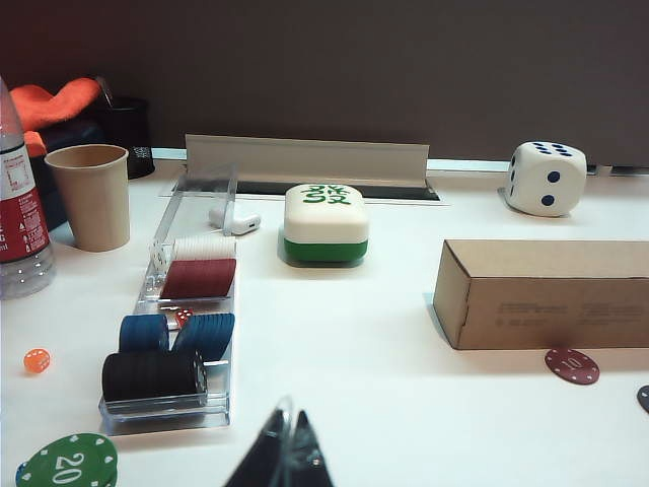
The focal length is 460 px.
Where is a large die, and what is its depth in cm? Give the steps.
Location: (546, 177)
Edge pixels: (539, 215), (553, 143)
Apparent size = sqrt((553 - 539)**2 + (215 - 143)**2) = 73 px
Physical size ~ 10.3 cm
Distance = focal length * physical size / apparent size = 460 * 10.3 / 73 = 64.9 cm
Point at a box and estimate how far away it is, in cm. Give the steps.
Location: (512, 294)
Edge pixels: (541, 240), (541, 347)
Apparent size = 347 - 240 = 107 px
Physical size ~ 8.8 cm
Distance = focal length * physical size / apparent size = 460 * 8.8 / 107 = 37.8 cm
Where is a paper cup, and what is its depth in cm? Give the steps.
Location: (88, 172)
Edge pixels: (86, 145), (88, 250)
Apparent size = sqrt((88 - 86)**2 + (250 - 145)**2) = 105 px
Physical size ~ 10.8 cm
Distance = focal length * physical size / apparent size = 460 * 10.8 / 105 = 47.3 cm
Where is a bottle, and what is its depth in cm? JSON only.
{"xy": [25, 248], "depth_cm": 38.7}
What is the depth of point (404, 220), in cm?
58.5
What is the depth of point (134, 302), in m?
0.404
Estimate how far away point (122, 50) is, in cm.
65.8
